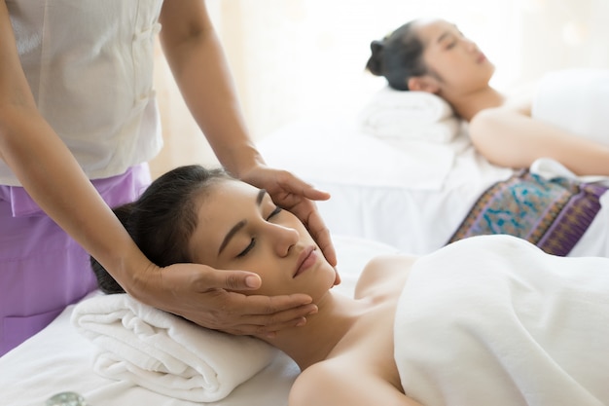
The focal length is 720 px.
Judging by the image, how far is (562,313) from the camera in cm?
111

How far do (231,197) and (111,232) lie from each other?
25 cm

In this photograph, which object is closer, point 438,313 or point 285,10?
point 438,313

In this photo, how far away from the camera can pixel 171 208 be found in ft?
4.25

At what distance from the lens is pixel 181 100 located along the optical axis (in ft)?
10.3

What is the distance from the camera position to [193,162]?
329 centimetres

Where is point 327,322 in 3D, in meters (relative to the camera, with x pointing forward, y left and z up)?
(1.34, -0.04, -0.22)

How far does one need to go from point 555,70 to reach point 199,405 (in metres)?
2.69

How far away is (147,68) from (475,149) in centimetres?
138

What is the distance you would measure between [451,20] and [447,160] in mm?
1256

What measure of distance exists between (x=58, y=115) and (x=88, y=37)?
15cm

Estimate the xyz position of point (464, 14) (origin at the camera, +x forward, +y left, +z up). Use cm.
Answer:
(330, -74, 87)

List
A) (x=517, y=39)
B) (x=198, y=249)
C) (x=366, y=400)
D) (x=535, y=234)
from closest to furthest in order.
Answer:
(x=366, y=400) < (x=198, y=249) < (x=535, y=234) < (x=517, y=39)

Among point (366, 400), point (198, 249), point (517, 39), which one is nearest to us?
point (366, 400)

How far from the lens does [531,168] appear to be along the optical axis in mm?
2160

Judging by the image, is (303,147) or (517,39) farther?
(517,39)

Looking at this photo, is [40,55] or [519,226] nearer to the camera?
[40,55]

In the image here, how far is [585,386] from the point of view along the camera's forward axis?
1.03 metres

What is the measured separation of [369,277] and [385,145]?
0.97 meters

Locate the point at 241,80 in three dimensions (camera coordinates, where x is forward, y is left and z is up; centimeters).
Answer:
(346, 30, 59)

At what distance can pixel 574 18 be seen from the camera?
325cm

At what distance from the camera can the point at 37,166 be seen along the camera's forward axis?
1.07 metres

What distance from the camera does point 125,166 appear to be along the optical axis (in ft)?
4.68
